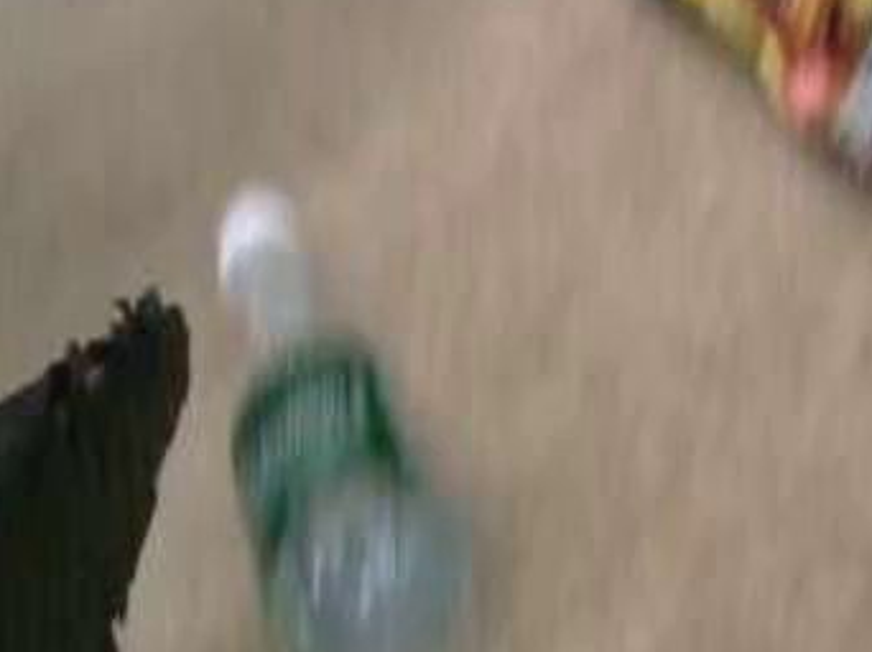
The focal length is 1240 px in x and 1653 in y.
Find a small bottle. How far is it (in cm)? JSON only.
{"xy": [360, 553], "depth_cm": 35.2}
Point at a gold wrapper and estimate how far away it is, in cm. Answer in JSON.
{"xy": [863, 26], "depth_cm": 45.5}
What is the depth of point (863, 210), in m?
0.43
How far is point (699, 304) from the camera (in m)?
0.42
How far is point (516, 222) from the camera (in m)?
0.45
